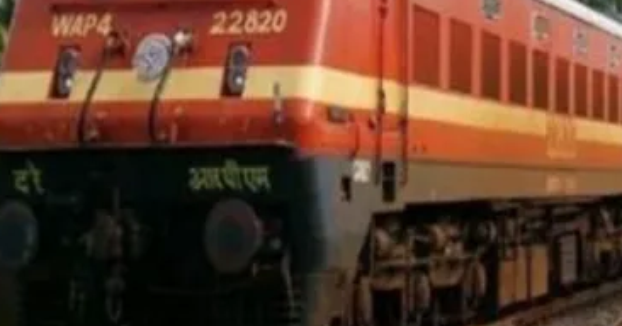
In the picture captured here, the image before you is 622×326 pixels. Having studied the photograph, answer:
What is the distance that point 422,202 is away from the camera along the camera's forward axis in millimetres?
12861

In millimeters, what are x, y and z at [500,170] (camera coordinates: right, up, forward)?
(1725, -72, 14966)

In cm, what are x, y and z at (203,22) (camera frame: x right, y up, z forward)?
(-73, 95, 1117)

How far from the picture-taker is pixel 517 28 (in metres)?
15.8

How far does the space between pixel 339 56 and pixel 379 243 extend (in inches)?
68.1

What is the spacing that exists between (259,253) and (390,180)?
1.64m

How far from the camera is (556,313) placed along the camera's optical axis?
59.8ft

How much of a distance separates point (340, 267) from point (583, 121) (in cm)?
817

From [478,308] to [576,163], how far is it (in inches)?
120

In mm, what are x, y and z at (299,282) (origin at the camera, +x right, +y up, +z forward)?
(-70, -780, 10811)

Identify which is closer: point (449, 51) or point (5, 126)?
point (5, 126)

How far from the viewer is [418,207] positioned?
1330 centimetres

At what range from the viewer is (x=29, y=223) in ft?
36.6

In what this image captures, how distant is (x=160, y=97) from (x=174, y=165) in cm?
46

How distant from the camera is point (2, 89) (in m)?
11.5

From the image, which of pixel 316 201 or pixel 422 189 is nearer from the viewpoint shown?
pixel 316 201

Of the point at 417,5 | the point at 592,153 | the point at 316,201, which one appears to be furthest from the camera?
the point at 592,153

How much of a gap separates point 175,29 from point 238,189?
122 cm

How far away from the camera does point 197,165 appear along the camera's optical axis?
10.9m

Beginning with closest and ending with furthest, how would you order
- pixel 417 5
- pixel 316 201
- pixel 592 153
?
pixel 316 201, pixel 417 5, pixel 592 153

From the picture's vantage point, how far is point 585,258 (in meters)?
20.1

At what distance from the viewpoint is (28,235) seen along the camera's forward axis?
439 inches
